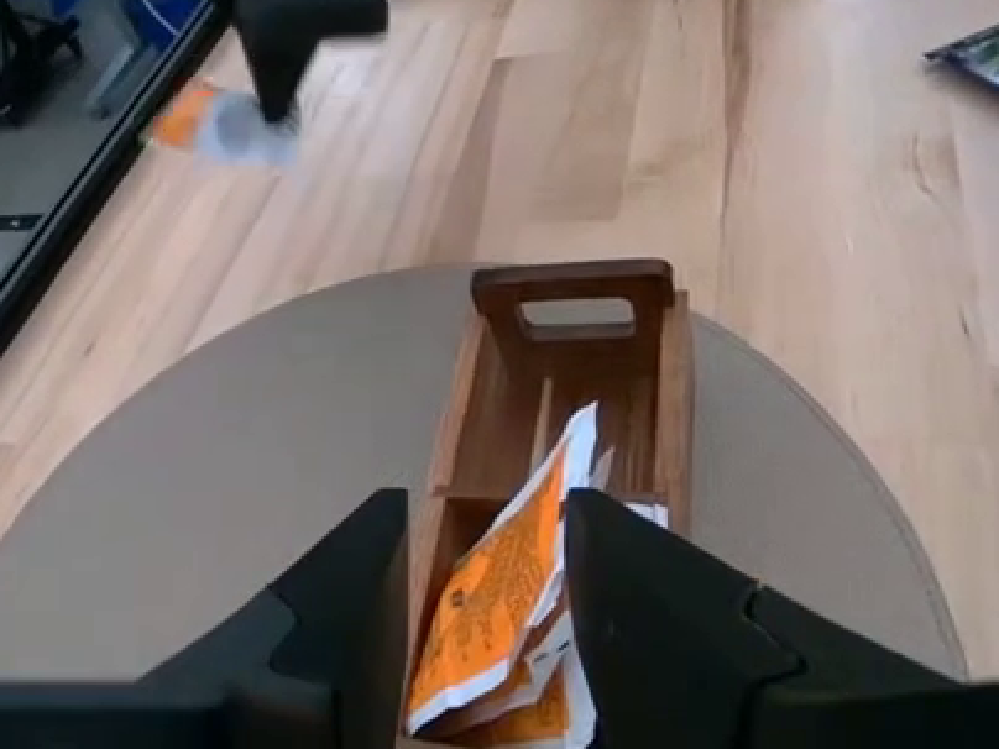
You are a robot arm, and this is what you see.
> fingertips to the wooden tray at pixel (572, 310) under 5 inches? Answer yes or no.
no
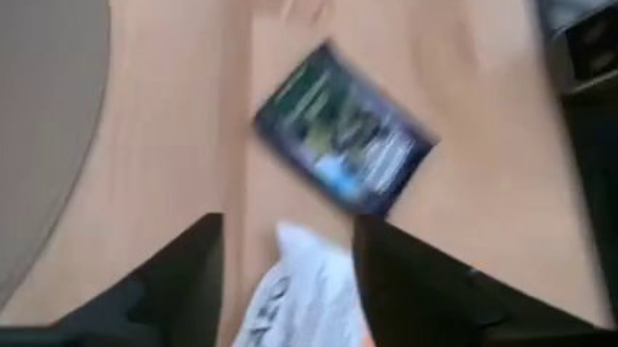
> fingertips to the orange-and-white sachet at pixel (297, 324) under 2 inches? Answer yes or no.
no
